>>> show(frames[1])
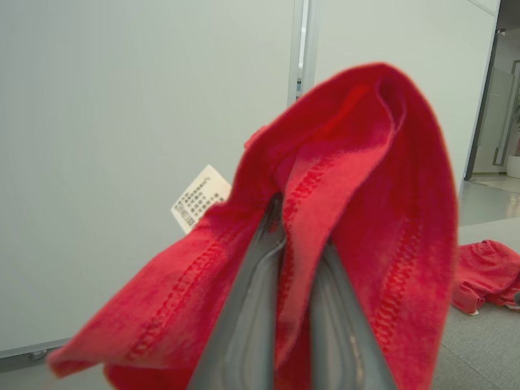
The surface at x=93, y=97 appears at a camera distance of 60.5 centimeters.
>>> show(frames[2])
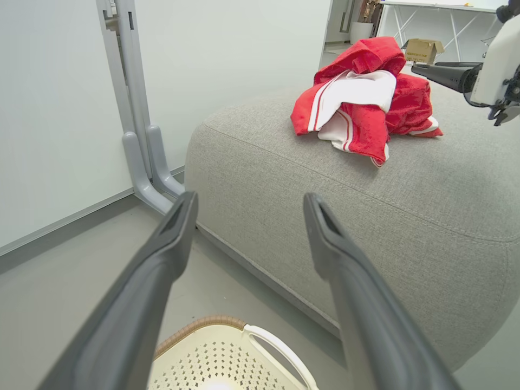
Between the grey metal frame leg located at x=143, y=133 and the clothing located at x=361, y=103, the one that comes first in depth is the clothing.
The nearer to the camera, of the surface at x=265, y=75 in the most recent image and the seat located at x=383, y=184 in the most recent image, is the seat located at x=383, y=184 in the most recent image.
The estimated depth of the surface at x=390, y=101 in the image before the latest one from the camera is 7.4 centimeters.
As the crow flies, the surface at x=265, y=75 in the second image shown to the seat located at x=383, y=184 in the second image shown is 79.6 centimeters.
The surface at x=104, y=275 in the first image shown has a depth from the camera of 71.7 centimeters.
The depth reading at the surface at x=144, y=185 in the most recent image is 71.4 centimeters.
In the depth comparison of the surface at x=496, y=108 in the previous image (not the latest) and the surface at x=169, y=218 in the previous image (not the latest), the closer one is the surface at x=169, y=218 in the previous image (not the latest).
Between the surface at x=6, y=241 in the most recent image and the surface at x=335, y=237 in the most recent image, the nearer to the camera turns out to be the surface at x=335, y=237 in the most recent image.
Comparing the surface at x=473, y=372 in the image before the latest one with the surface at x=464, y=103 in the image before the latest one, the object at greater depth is the surface at x=464, y=103 in the image before the latest one.
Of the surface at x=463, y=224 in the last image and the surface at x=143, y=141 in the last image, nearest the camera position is the surface at x=463, y=224 in the last image.
